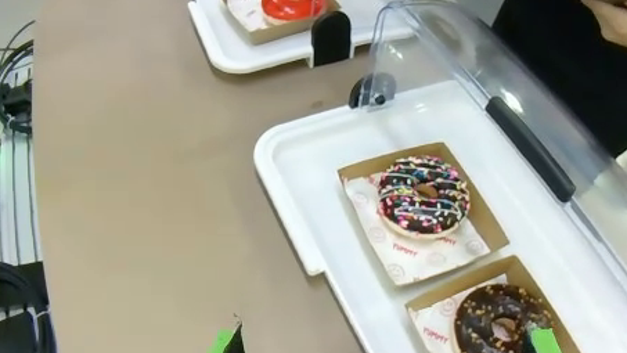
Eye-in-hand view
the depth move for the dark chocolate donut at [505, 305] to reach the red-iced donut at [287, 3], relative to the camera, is farther
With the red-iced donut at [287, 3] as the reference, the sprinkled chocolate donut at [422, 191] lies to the right in the picture.
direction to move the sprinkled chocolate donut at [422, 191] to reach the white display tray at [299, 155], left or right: left
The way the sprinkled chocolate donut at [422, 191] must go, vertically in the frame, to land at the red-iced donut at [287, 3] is up.
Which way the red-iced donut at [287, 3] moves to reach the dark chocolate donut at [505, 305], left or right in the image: right.
